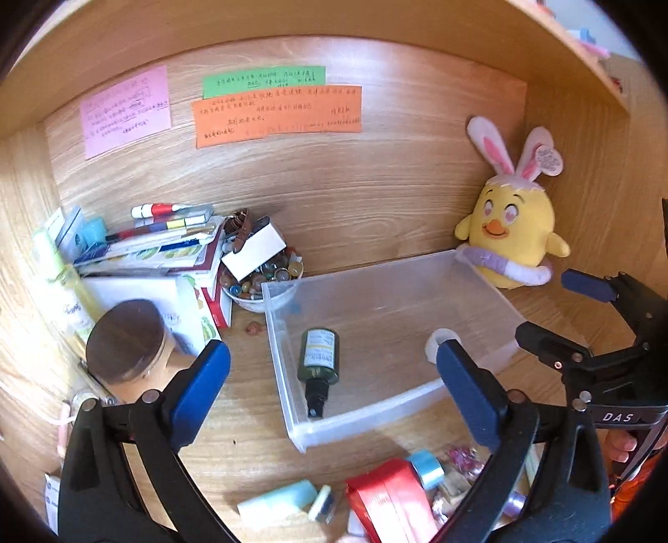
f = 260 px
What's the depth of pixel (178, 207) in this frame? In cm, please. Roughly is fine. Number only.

28

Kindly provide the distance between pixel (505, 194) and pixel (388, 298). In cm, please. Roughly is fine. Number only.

24

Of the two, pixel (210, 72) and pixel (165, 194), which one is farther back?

pixel (165, 194)

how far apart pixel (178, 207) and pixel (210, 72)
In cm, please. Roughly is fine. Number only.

17

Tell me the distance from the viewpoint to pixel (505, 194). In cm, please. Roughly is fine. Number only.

31

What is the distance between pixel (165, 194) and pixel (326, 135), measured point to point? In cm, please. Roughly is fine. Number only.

23

